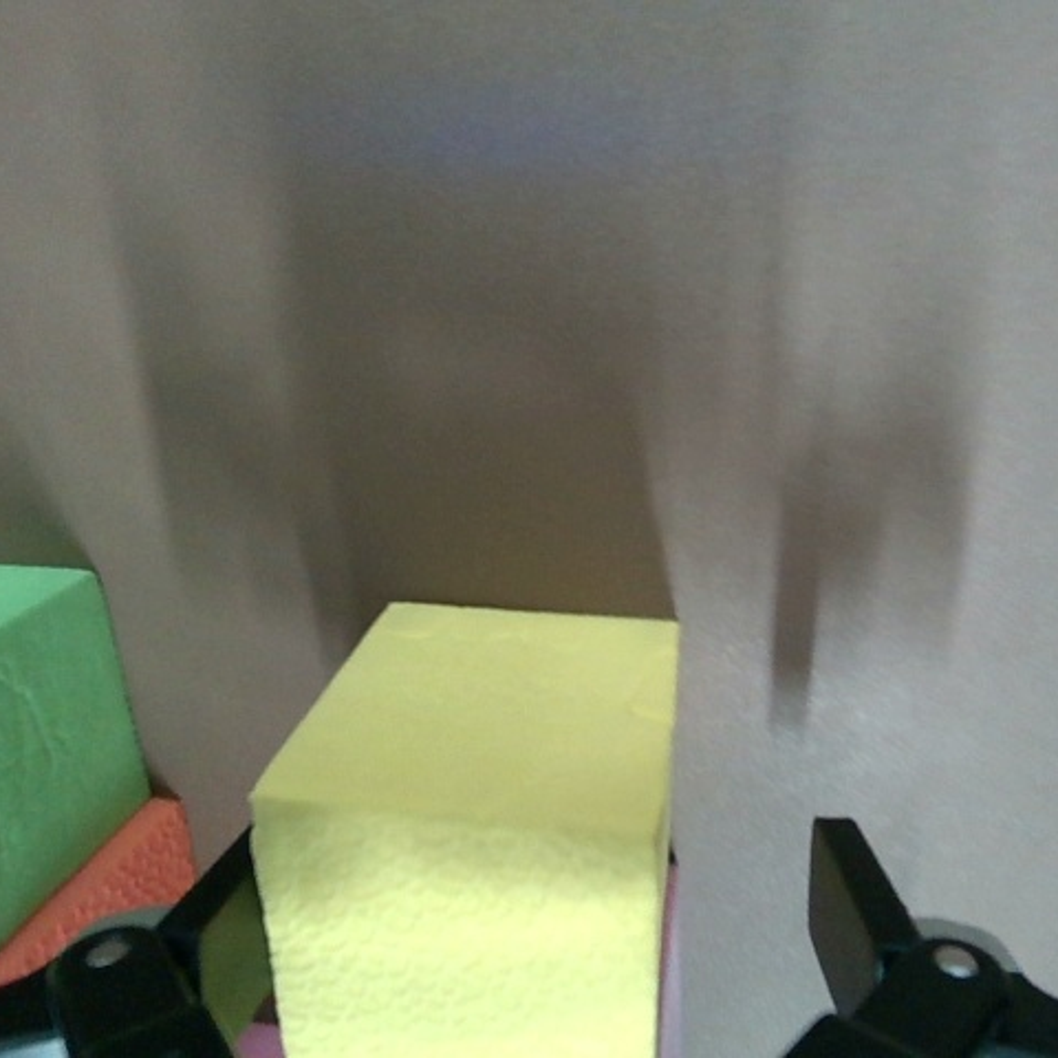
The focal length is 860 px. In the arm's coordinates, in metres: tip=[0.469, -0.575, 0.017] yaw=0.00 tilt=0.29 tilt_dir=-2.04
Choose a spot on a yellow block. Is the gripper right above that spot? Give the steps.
Yellow block: pixel (459, 838)
Where the gripper would land: (561, 861)
Offset right in the image ≈ -0.006 m
Offset up in the image ≈ 0.036 m
Image right, in the arm's axes = (cos(yaw), sin(yaw)) = (cos(0.00), sin(0.00)) = (1.000, 0.000)
Image up, in the arm's axes = (-sin(yaw), cos(yaw)) = (0.000, 1.000)
Move = offset right × image right + offset up × image up = -0.006 × (1.000, 0.000) + 0.036 × (0.000, 1.000) = (-0.006, 0.036) m
Target = tip + move = (0.469, -0.575) + (-0.006, 0.036) = (0.463, -0.539) m
Length of the move = √((-0.006)² + 0.036²) = 0.036 m
Lined up (within 0.02 m)? 0.036 ≥ 0.02, so no
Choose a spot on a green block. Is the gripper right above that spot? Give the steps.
Green block: pixel (23, 759)
Where the gripper would land: (561, 861)
Offset right in the image ≈ -0.107 m
Offset up in the image ≈ 0.018 m
Image right, in the arm's axes = (cos(yaw), sin(yaw)) = (cos(0.00), sin(0.00)) = (1.000, 0.000)
Image up, in the arm's axes = (-sin(yaw), cos(yaw)) = (0.000, 1.000)
Move = offset right × image right + offset up × image up = -0.107 × (1.000, 0.000) + 0.018 × (0.000, 1.000) = (-0.107, 0.018) m
Target = tip + move = (0.469, -0.575) + (-0.107, 0.018) = (0.362, -0.557) m
Length of the move = √((-0.107)² + 0.018²) = 0.109 m
Lined up (within 0.02 m)? 0.109 ≥ 0.02, so no
